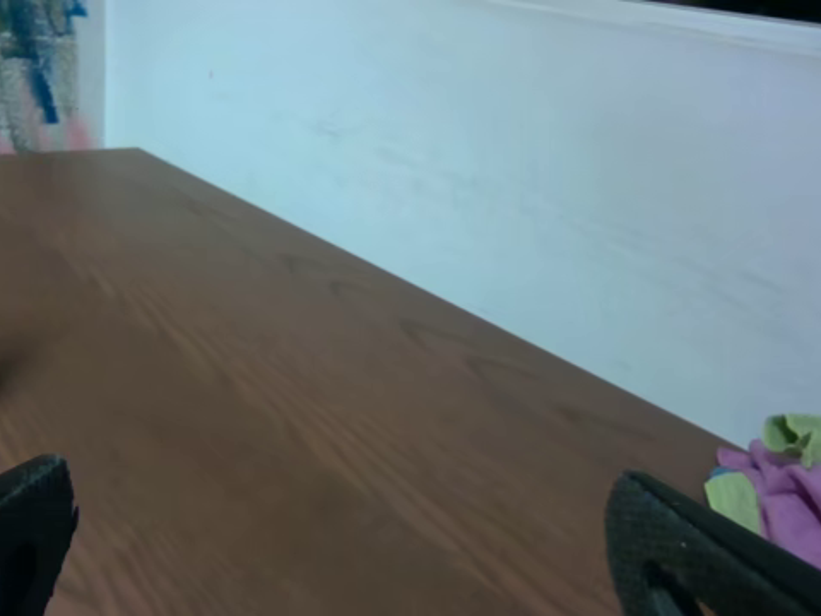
Measured left/right from the fingertips, the purple cloth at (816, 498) sits 31.3 centimetres to the right.
From the viewpoint of this photo, the purple cloth is 36.2 centimetres away.
